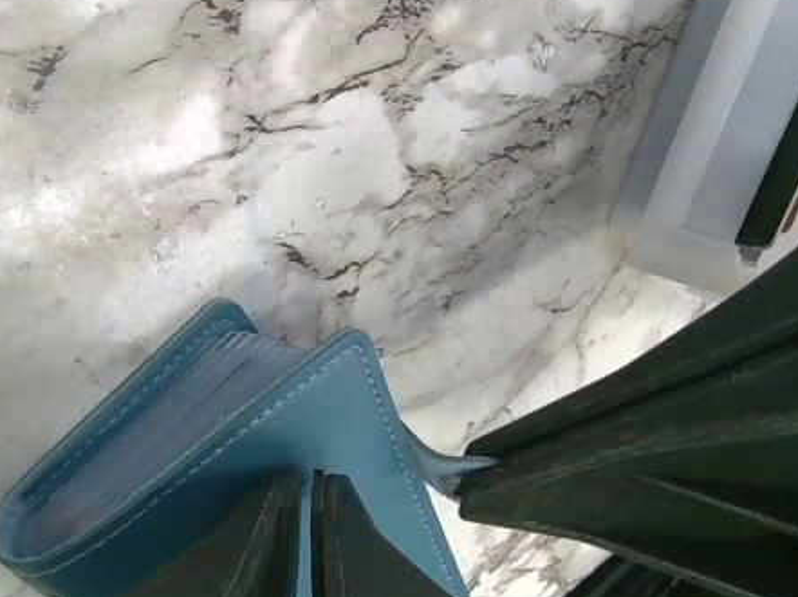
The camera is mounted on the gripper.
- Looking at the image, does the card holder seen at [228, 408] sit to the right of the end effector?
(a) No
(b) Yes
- a
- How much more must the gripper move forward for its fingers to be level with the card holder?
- 6 millimetres.
